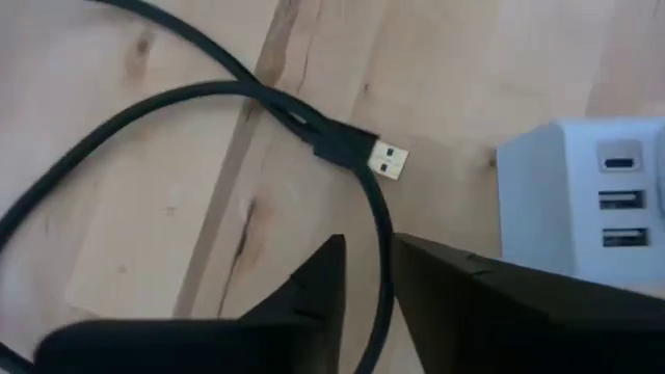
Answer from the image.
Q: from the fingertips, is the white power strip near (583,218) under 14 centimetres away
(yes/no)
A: yes
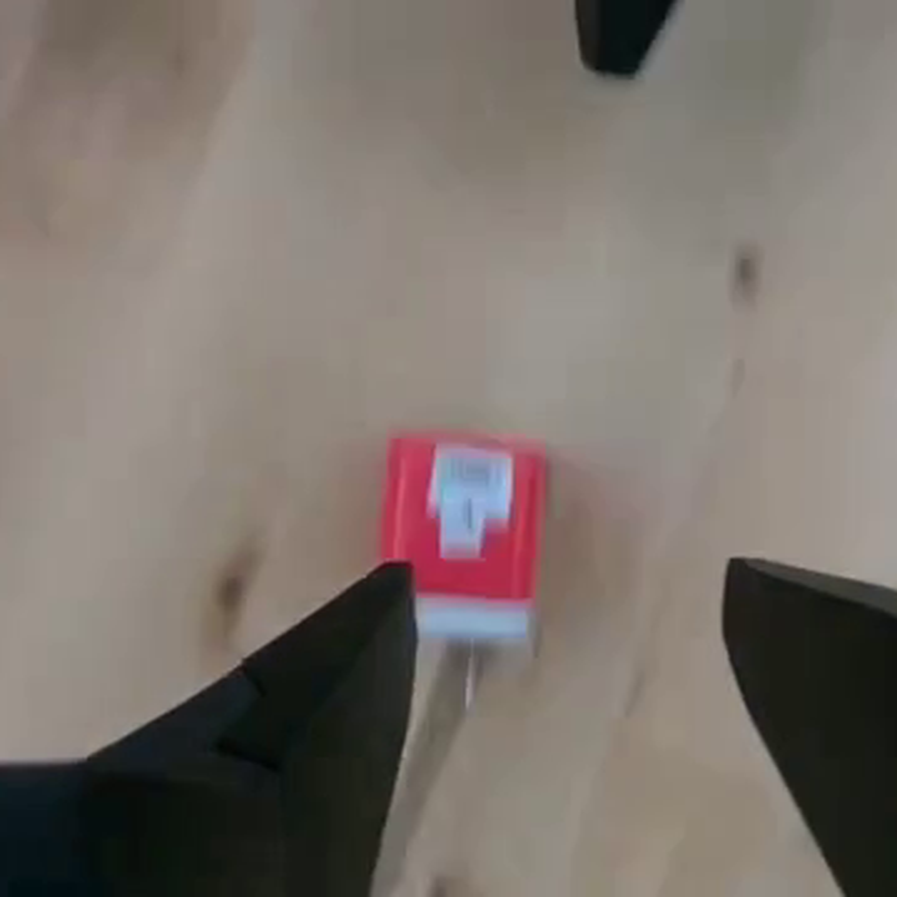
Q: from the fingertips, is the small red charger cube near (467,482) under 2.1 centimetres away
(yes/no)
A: no
